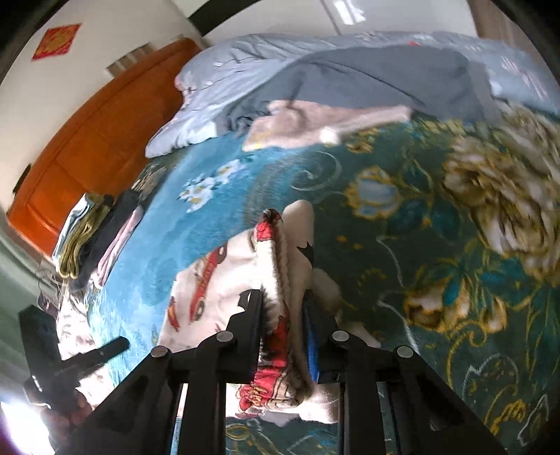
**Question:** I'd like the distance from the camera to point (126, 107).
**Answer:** The distance from the camera to point (126, 107) is 82.9 cm.

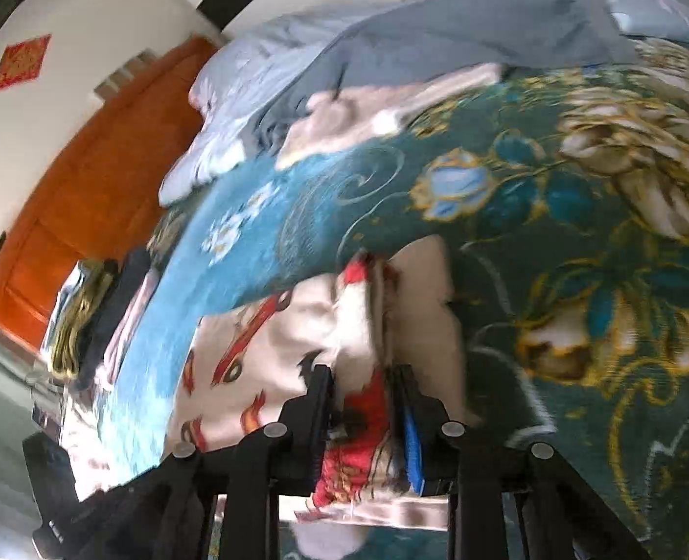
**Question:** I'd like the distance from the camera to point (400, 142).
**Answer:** The distance from the camera to point (400, 142) is 28.3 cm.

